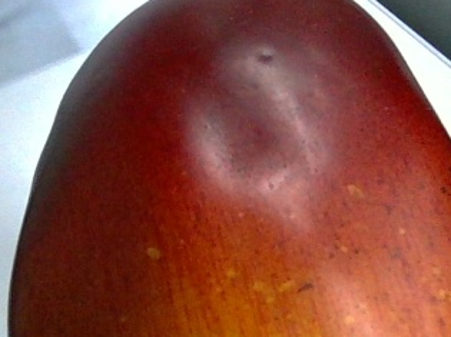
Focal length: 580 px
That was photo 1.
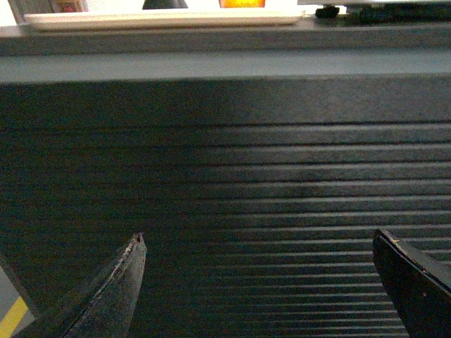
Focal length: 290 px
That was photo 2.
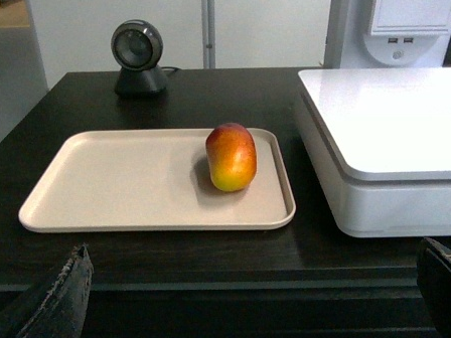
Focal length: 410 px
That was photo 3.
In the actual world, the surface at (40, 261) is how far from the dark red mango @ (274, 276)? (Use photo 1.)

roughly 1.1 inches

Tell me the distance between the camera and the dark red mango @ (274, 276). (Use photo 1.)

roughly 2.4 inches

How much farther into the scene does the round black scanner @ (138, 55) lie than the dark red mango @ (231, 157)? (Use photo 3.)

roughly 10.3 inches

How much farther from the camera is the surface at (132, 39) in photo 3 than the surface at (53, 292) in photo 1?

25.2 inches

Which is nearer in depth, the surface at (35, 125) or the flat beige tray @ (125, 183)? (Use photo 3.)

the flat beige tray @ (125, 183)

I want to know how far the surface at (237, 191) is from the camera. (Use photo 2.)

roughly 12.9 inches

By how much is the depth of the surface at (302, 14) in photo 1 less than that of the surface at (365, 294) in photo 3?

12.5 inches

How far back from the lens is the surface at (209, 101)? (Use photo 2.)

roughly 10.8 inches

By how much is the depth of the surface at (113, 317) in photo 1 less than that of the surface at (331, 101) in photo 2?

8.4 inches

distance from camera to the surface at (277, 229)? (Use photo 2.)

roughly 13.9 inches

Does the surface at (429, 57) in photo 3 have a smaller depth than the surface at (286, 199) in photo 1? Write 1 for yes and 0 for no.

0

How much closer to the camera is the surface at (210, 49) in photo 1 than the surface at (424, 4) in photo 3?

20.2 inches

